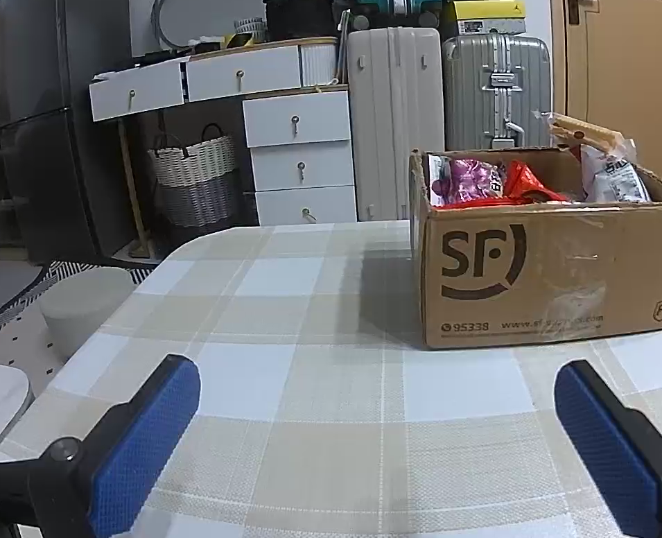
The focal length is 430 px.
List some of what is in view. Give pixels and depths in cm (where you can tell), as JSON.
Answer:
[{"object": "checked tablecloth", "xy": [320, 426]}, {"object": "white suitcase", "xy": [396, 121]}, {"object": "tan wrapped pack", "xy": [587, 132]}, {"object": "cardboard box", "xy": [556, 267]}, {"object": "silver suitcase", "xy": [497, 93]}, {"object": "dark fridge", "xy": [57, 80], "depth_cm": 132.6}]

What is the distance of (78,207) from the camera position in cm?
154.9

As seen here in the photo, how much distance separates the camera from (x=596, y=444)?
0.249 feet

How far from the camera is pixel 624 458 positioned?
63 millimetres

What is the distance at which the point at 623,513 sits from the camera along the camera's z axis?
2.31 inches

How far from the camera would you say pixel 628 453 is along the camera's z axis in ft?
0.203

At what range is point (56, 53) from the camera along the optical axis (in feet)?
4.198

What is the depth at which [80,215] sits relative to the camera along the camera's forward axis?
1.562 m
